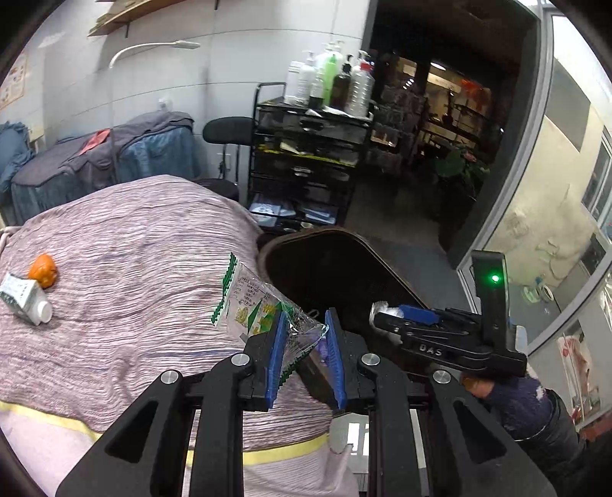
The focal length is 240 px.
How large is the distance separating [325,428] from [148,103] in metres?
1.63

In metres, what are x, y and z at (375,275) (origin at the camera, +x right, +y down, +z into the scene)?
(0.121, 0.034, 0.404)

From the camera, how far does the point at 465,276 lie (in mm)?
1345

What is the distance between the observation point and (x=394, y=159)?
2.55 m

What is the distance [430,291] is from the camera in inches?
50.05

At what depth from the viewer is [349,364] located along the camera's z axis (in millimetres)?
79

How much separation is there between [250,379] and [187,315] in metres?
0.15

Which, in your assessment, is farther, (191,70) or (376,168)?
(376,168)

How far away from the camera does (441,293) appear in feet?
4.18

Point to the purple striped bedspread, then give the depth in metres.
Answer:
(126, 268), 0.235 metres

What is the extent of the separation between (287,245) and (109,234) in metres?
0.29

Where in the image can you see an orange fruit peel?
(43, 265)

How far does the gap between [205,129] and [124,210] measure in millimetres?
810

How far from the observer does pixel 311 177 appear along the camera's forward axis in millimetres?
705

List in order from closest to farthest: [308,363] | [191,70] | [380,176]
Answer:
[308,363] → [191,70] → [380,176]

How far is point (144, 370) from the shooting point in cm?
14.4

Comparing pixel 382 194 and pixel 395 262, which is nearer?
pixel 395 262

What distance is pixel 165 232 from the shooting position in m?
0.27

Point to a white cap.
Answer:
[44, 311]

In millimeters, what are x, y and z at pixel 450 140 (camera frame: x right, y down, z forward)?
(2468, -2005, 3132)
